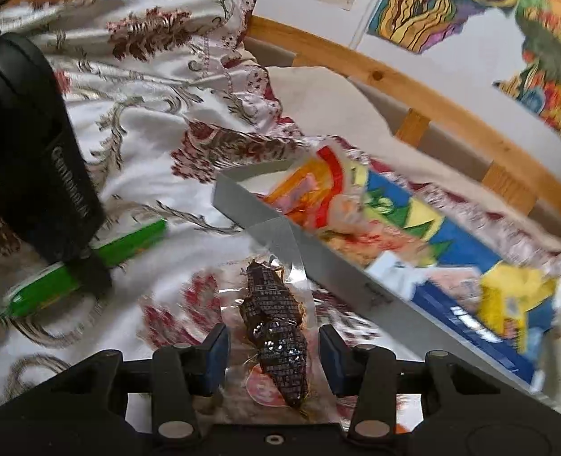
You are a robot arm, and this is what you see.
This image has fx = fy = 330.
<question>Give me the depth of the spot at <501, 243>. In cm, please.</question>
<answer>~40 centimeters</answer>
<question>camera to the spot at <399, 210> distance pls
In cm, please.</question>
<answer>~42 centimeters</answer>
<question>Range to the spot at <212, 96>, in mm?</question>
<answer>~419 millimeters</answer>
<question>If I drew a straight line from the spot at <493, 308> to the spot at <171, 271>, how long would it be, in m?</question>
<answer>~0.24 meters</answer>
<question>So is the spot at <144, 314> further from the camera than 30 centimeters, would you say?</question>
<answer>no</answer>
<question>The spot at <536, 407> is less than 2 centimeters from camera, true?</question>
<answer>no</answer>
